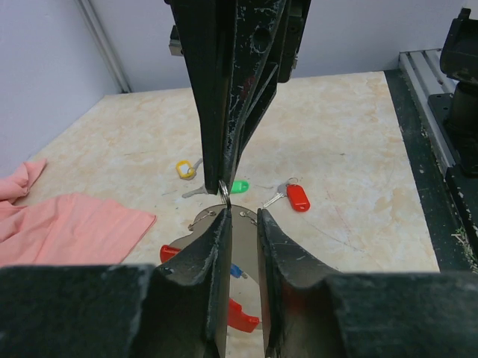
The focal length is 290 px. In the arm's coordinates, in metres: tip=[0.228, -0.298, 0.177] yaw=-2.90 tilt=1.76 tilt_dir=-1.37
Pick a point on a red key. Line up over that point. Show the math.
Red key: pixel (296, 194)
Spot straight below the gripper: (290, 345)
Offset right in the picture ~ 0.029 m
Offset up in the picture ~ 0.175 m
Picture right, in the arm's axes = (cos(yaw), sin(yaw)) = (cos(-2.90), sin(-2.90)) = (-0.971, -0.239)
Picture up, in the arm's axes = (-sin(yaw), cos(yaw)) = (0.239, -0.971)
Move = offset right * picture right + offset up * picture up = 0.029 * (-0.971, -0.239) + 0.175 * (0.239, -0.971) = (0.014, -0.177) m
Target = tip + move = (0.228, -0.298) + (0.014, -0.177) = (0.242, -0.475) m
Distance to move = sqrt(0.014**2 + (-0.177)**2) = 0.178 m
Lined up to begin with (within 0.02 m)? 0.178 >= 0.02, so no
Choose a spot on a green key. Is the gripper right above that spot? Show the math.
Green key: pixel (240, 186)
Spot straight below the gripper: (290, 345)
Offset right in the picture ~ -0.045 m
Offset up in the picture ~ 0.211 m
Picture right, in the arm's axes = (cos(yaw), sin(yaw)) = (cos(-2.90), sin(-2.90)) = (-0.971, -0.239)
Picture up, in the arm's axes = (-sin(yaw), cos(yaw)) = (0.239, -0.971)
Move = offset right * picture right + offset up * picture up = -0.045 * (-0.971, -0.239) + 0.211 * (0.239, -0.971) = (0.094, -0.194) m
Target = tip + move = (0.228, -0.298) + (0.094, -0.194) = (0.322, -0.492) m
Distance to move = sqrt(0.094**2 + (-0.194)**2) = 0.216 m
Lined up (within 0.02 m)? 0.216 >= 0.02, so no
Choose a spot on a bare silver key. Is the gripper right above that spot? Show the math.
Bare silver key: pixel (281, 193)
Spot straight below the gripper: (290, 345)
Offset right in the picture ~ 0.010 m (measured in the arm's xy plane; from this camera angle, the point appears left of the landing spot)
Offset up in the picture ~ 0.186 m
Picture right, in the arm's axes = (cos(yaw), sin(yaw)) = (cos(-2.90), sin(-2.90)) = (-0.971, -0.239)
Picture up, in the arm's axes = (-sin(yaw), cos(yaw)) = (0.239, -0.971)
Move = offset right * picture right + offset up * picture up = 0.010 * (-0.971, -0.239) + 0.186 * (0.239, -0.971) = (0.035, -0.183) m
Target = tip + move = (0.228, -0.298) + (0.035, -0.183) = (0.263, -0.481) m
Distance to move = sqrt(0.035**2 + (-0.183)**2) = 0.186 m
Lined up (within 0.02 m)? 0.186 >= 0.02, so no
